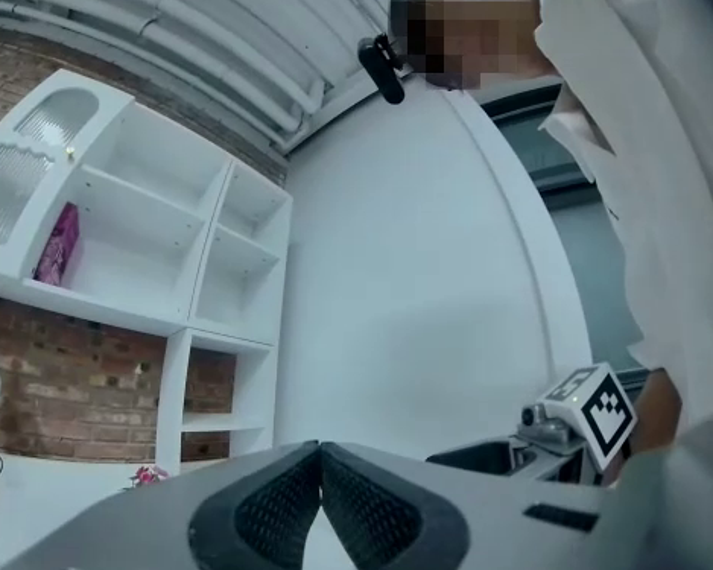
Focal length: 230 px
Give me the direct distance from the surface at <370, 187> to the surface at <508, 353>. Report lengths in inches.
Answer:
Approx. 32.2 inches
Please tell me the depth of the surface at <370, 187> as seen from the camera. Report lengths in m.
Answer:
Approx. 0.997 metres
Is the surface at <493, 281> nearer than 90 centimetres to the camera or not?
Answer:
Yes
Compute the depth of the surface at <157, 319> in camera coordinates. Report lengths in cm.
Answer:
Approx. 43.5 centimetres
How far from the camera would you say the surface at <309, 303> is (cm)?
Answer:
Approx. 95.3 centimetres
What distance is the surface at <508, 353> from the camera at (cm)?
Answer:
Approx. 51.0 centimetres
